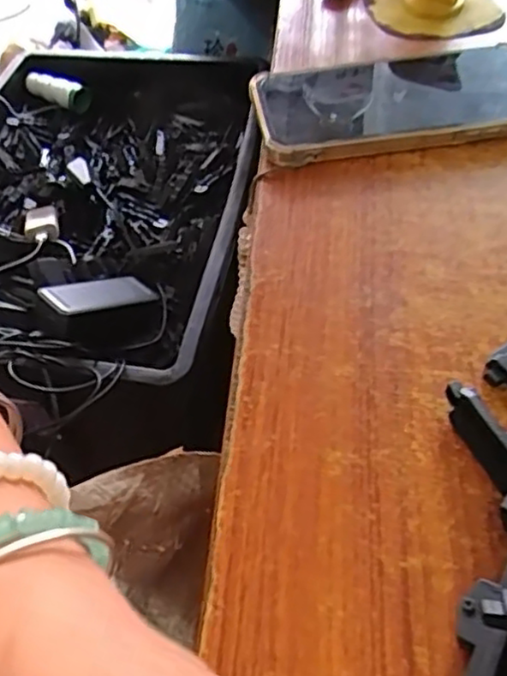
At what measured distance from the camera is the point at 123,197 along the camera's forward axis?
86.6 centimetres

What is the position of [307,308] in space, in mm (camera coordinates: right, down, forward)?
(24, -14, 302)

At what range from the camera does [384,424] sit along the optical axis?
26.5 cm

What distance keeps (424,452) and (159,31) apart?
1.356 m

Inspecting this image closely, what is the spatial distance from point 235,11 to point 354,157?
2.501ft

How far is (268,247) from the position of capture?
0.322m

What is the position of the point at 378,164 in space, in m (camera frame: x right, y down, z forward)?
(0.069, -0.096, 0.364)

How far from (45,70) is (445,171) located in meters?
0.855

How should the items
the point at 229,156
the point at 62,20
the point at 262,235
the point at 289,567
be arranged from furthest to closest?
1. the point at 62,20
2. the point at 229,156
3. the point at 262,235
4. the point at 289,567

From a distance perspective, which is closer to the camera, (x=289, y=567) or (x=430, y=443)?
(x=289, y=567)

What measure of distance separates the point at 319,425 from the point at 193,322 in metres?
0.408

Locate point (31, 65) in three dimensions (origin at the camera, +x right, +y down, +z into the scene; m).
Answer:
(-0.358, -0.439, 1.020)

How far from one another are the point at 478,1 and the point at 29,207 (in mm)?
599

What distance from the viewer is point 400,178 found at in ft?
1.176

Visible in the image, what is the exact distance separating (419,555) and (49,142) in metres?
0.871

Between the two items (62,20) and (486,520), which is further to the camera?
(62,20)

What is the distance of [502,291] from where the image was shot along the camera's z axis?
1.006 ft

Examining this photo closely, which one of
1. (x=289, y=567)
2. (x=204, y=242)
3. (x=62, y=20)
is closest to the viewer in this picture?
(x=289, y=567)

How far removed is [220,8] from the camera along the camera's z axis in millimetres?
1009

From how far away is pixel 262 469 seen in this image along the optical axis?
9.98 inches

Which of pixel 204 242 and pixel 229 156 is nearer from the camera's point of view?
pixel 204 242

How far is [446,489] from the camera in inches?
9.81

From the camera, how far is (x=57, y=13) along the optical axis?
1234 millimetres
